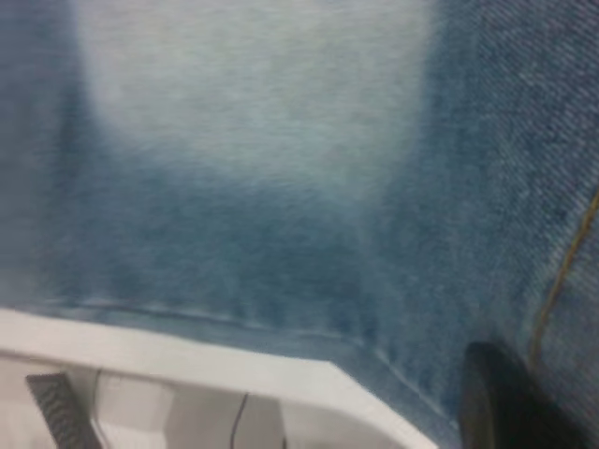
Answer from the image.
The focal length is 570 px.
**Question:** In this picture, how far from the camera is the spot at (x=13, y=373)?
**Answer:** 15.8 inches.

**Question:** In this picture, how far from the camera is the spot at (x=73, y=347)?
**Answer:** 13.8 inches.

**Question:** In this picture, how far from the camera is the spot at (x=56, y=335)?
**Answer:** 14.0 inches.

